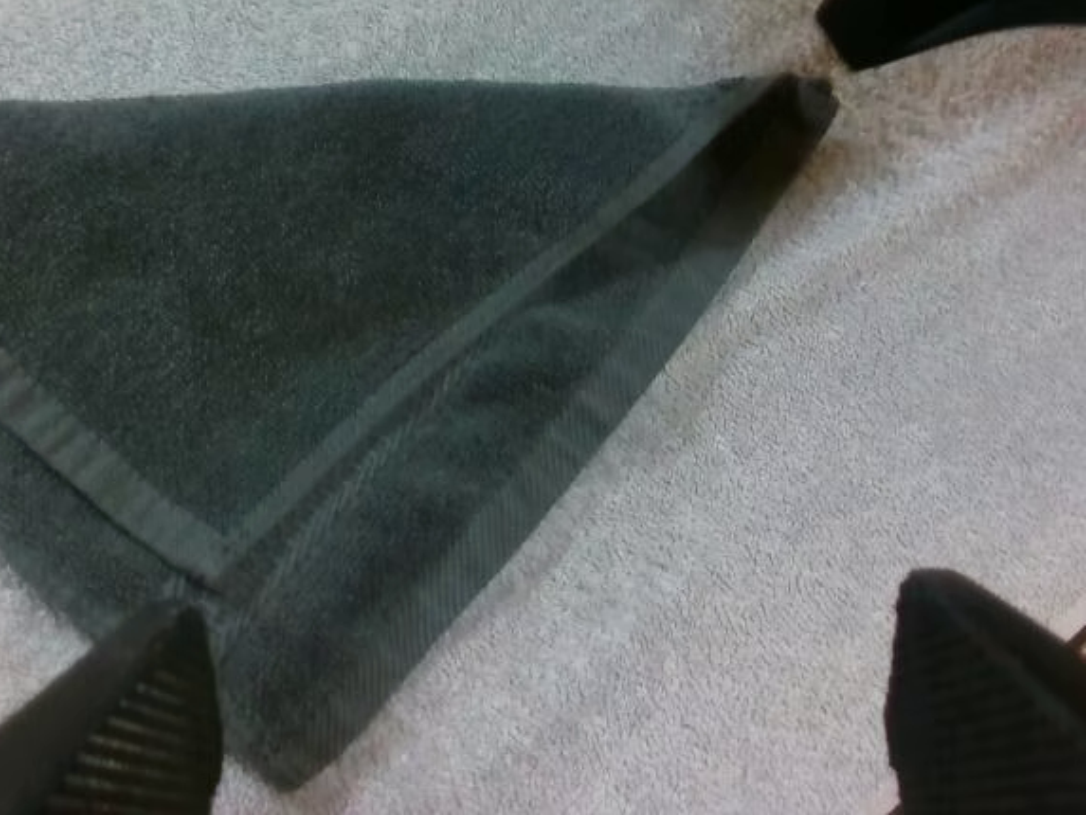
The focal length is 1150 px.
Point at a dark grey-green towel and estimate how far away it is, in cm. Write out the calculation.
Location: (309, 340)
Edge pixels: (351, 86), (362, 725)
Span in pixels = √((362 - 351)² + (725 - 86)²) = 639 px
Actual span ≈ 19.5 cm
Distance from the camera = focal length · actual span / span in pixels = 1150 · 19.5 / 639 = 35.1 cm
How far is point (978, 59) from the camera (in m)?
0.426
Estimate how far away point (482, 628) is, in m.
0.318
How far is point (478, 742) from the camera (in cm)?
30.7
